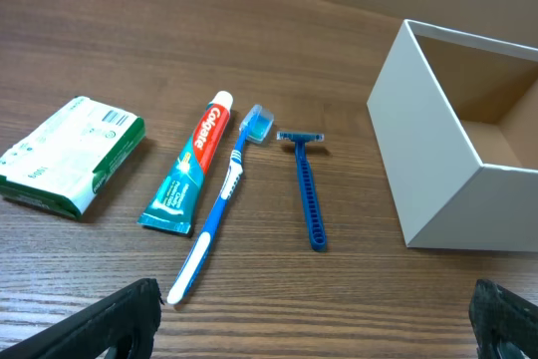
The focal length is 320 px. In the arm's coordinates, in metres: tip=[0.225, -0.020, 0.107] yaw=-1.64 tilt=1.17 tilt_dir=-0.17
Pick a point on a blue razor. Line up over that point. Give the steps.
Blue razor: pixel (300, 138)
Spot straight below the gripper: below the picture
Offset right in the picture ≈ 0.008 m
Offset up in the picture ≈ 0.183 m
Picture right, in the arm's axes = (cos(yaw), sin(yaw)) = (cos(-1.64), sin(-1.64)) = (-0.069, -0.998)
Picture up, in the arm's axes = (-sin(yaw), cos(yaw)) = (0.998, -0.069)
Move = offset right × picture right + offset up × picture up = 0.008 × (-0.069, -0.998) + 0.183 × (0.998, -0.069) = (0.182, -0.021) m
New position = tip + move = (0.225, -0.020) + (0.182, -0.021) = (0.407, -0.041) m
Length of the move = √(0.182² + (-0.021)²) = 0.183 m
Already lined up (within 0.02 m)? 0.183 ≥ 0.02, so no
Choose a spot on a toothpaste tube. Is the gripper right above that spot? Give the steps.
Toothpaste tube: pixel (167, 215)
Spot straight below the gripper: below the picture
Offset right in the picture ≈ -0.079 m
Offset up in the picture ≈ 0.088 m
Picture right, in the arm's axes = (cos(yaw), sin(yaw)) = (cos(-1.64), sin(-1.64)) = (-0.069, -0.998)
Picture up, in the arm's axes = (-sin(yaw), cos(yaw)) = (0.998, -0.069)
Move = offset right × picture right + offset up × picture up = -0.079 × (-0.069, -0.998) + 0.088 × (0.998, -0.069) = (0.093, 0.073) m
New position = tip + move = (0.225, -0.020) + (0.093, 0.073) = (0.318, 0.053) m
Length of the move = √(0.093² + 0.073²) = 0.118 m
Lined up (within 0.02 m)? 0.118 ≥ 0.02, so no
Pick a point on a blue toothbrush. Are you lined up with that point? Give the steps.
Blue toothbrush: pixel (255, 125)
Spot straight below the gripper: below the picture
Offset right in the picture ≈ -0.033 m
Offset up in the picture ≈ 0.193 m
Picture right, in the arm's axes = (cos(yaw), sin(yaw)) = (cos(-1.64), sin(-1.64)) = (-0.069, -0.998)
Picture up, in the arm's axes = (-sin(yaw), cos(yaw)) = (0.998, -0.069)
Move = offset right × picture right + offset up × picture up = -0.033 × (-0.069, -0.998) + 0.193 × (0.998, -0.069) = (0.195, 0.020) m
New position = tip + move = (0.225, -0.020) + (0.195, 0.020) = (0.420, 0.000) m
Length of the move = √(0.195² + 0.020²) = 0.196 m
Lined up (within 0.02 m)? 0.196 ≥ 0.02, so no
